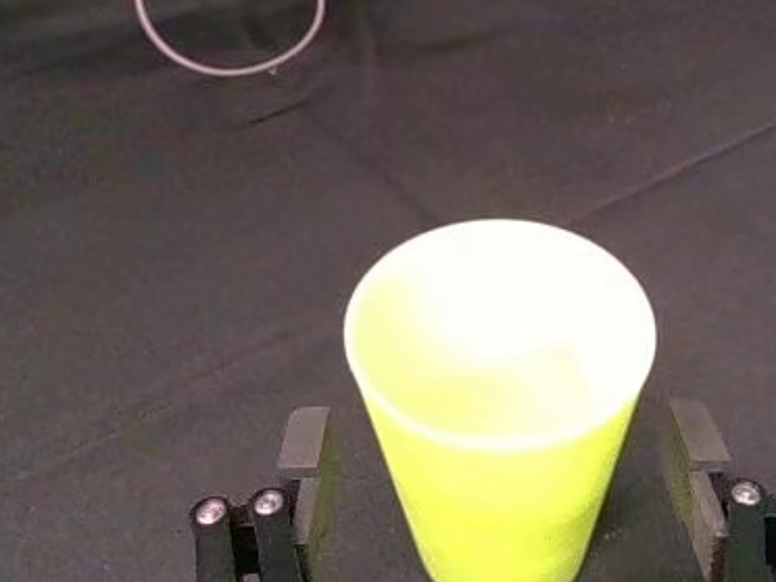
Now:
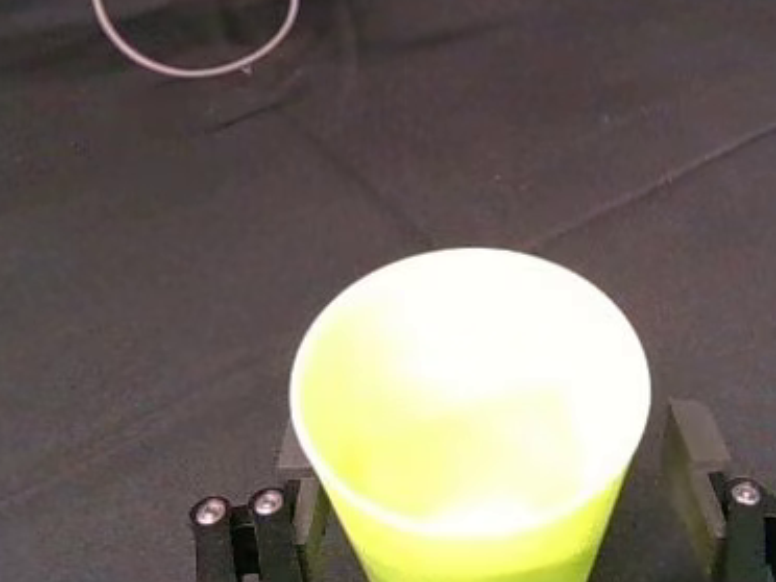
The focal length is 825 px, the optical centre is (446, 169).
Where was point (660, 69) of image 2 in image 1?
[662, 74]
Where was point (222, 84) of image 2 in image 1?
[250, 84]
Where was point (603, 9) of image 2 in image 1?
[609, 17]
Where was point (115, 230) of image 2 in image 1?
[155, 217]
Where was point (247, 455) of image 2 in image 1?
[285, 416]
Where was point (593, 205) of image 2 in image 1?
[600, 197]
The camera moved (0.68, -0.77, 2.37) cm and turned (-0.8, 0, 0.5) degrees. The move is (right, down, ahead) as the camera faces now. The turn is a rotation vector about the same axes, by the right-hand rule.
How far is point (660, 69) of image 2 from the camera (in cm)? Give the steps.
Match in image 1: (662, 74)
Lens distortion: small
Without the rotation = (662, 74) rotated by (0.8, 0, -0.5) degrees = (661, 60)
Shift in y = 60 - 69 = -9 px, too small to triangulate
Depth: about 38.8 cm
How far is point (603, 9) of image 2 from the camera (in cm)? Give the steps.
Match in image 1: (609, 17)
Lens distortion: small
Without the rotation = (609, 17) rotated by (0.8, 0, -0.5) degrees = (608, 4)
Shift in x = 608 - 603 = 5 px, too small to triangulate
Depth: about 44.0 cm
